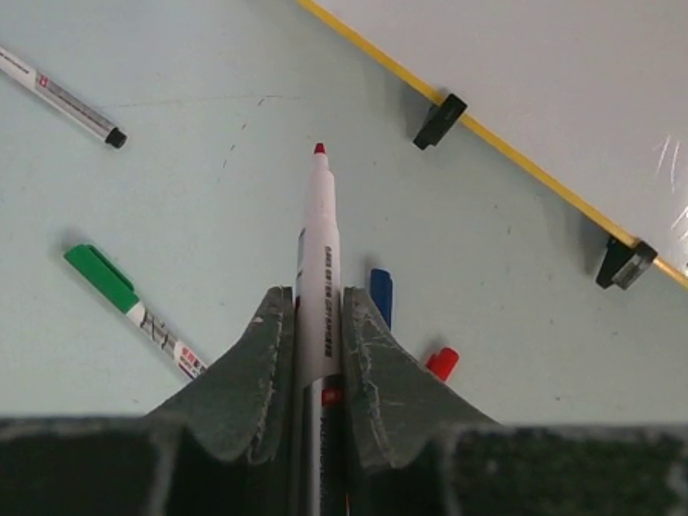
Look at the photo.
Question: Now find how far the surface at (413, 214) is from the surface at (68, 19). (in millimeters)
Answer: 228

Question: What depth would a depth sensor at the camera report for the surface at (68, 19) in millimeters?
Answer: 358

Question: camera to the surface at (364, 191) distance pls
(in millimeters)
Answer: 397

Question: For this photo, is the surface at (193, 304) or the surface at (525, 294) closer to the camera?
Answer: surface at (193, 304)

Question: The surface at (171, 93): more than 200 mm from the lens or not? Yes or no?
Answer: Yes.

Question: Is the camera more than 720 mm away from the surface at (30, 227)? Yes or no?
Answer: No.

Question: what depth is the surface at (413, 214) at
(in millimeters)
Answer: 406

